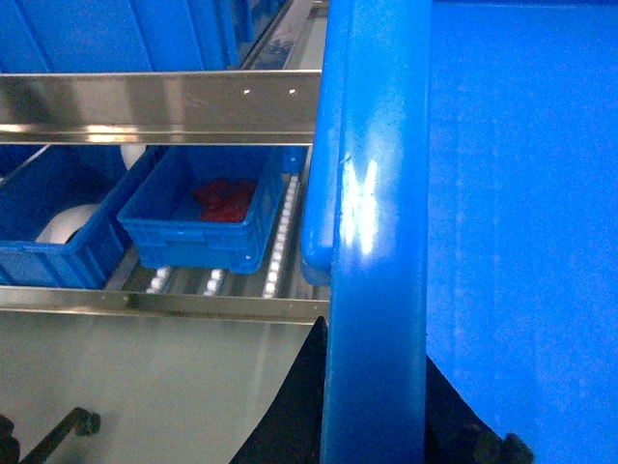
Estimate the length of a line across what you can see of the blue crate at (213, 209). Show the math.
Actual span ≈ 36.9 cm
Edge pixels: (124, 208), (276, 210)
Span in the image = √((276 - 124)² + (210 - 208)²) = 152 px
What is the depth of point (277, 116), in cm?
49.9
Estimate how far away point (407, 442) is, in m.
0.062
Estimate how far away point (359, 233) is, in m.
0.066
